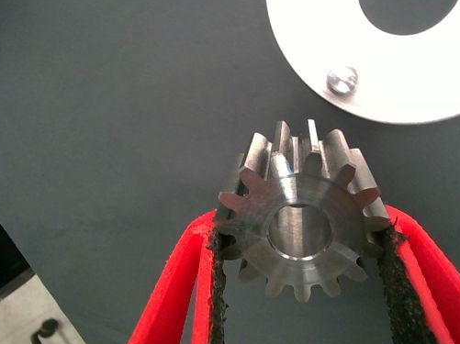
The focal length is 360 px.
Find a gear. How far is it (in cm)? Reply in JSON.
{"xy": [302, 212], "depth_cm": 8.8}
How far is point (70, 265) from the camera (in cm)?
24.8
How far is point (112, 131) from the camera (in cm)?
21.9
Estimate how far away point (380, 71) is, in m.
0.177
